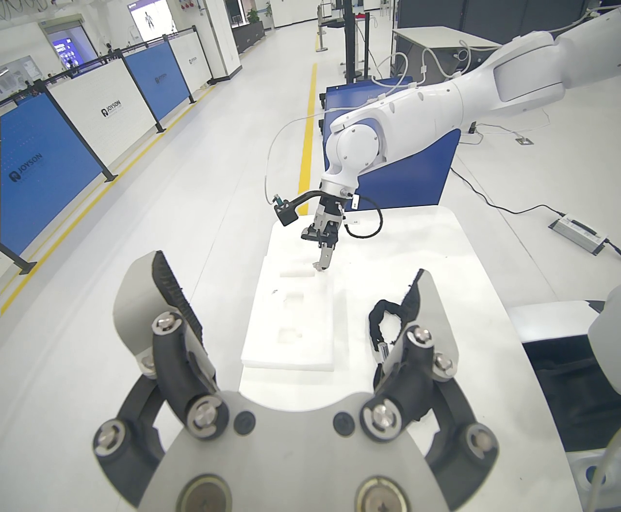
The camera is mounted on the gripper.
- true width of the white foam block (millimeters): 196
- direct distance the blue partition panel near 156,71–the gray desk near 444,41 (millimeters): 4147
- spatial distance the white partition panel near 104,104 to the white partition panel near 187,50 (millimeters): 2725
